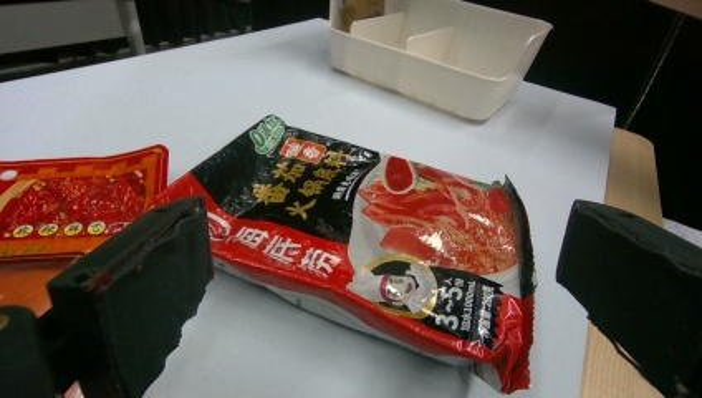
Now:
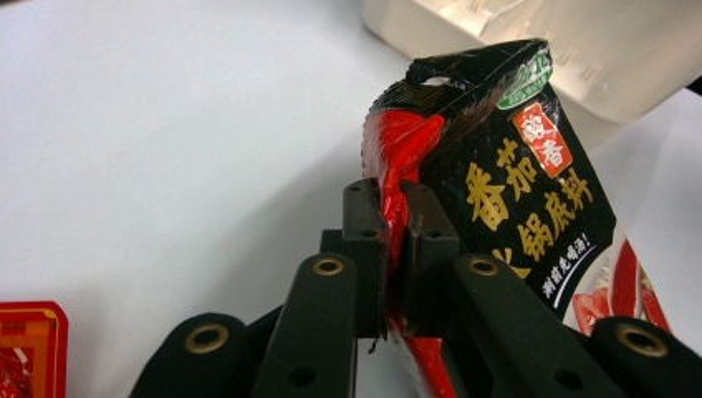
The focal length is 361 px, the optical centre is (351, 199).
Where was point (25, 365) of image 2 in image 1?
[141, 178]
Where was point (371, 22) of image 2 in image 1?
[336, 64]
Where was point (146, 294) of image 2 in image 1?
hidden
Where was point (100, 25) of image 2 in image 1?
[158, 70]
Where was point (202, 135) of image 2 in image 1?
[230, 113]
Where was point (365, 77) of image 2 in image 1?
[335, 90]
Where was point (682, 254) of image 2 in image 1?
[568, 165]
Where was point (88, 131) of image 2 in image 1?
[156, 112]
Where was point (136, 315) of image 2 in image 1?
hidden
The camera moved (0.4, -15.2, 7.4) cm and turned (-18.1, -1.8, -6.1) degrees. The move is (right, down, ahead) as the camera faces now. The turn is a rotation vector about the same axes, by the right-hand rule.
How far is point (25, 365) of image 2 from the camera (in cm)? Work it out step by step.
In image 1: (141, 178)
Lens distortion: small
Without the rotation = (141, 178) rotated by (18.1, 1.8, 6.1) degrees = (149, 35)
Parallax in y = 35 - 365 = -330 px
Pixels from centre = 35 - 199 = -164 px
Depth = (focal length * move down - pixels from centre * move ahead) / parallax = (361 * (-15.2) - (-164) * 7.4) / (-330) = (-5487.2 - (-1213.6)) / (-330) = -4273.6 / (-330) = 13.0 cm
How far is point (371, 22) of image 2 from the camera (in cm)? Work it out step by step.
In image 1: (336, 64)
Lens distortion: small
Without the rotation = (336, 64) rotated by (18.1, 1.8, 6.1) degrees = (370, -89)
Parallax in y = -89 - 22 = -111 px
Pixels from centre = -89 - 199 = -288 px
Depth = (focal length * move down - pixels from centre * move ahead) / parallax = (361 * (-15.2) - (-288) * 7.4) / (-111) = (-5487.2 - (-2131.2)) / (-111) = -3356 / (-111) = 30.2 cm
